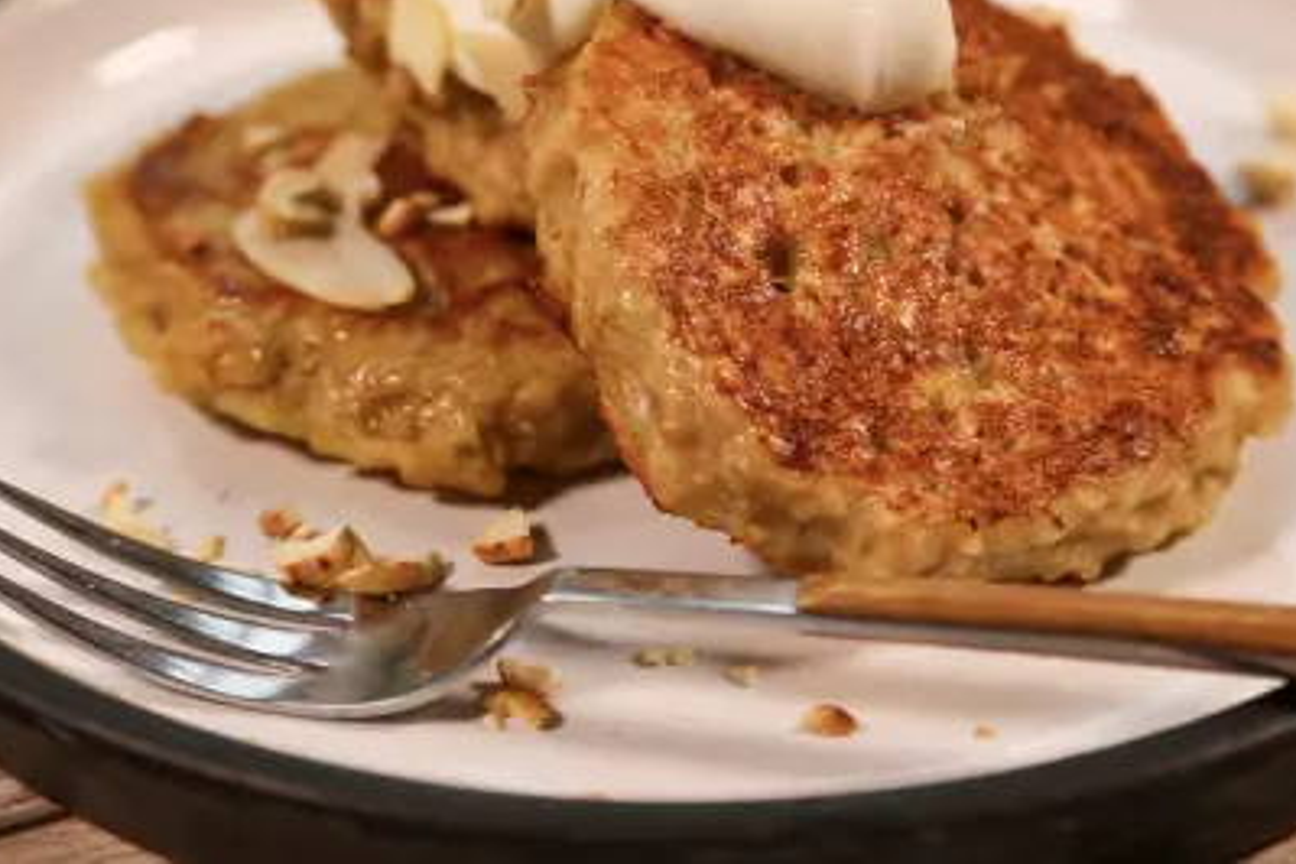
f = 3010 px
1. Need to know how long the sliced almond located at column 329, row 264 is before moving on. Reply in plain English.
It's 2.1 centimetres long.
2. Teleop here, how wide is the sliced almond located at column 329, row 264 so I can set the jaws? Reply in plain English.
Maybe 1.0 centimetres.
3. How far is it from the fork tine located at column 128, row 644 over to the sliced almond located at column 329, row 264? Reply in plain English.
About 6.3 centimetres apart.
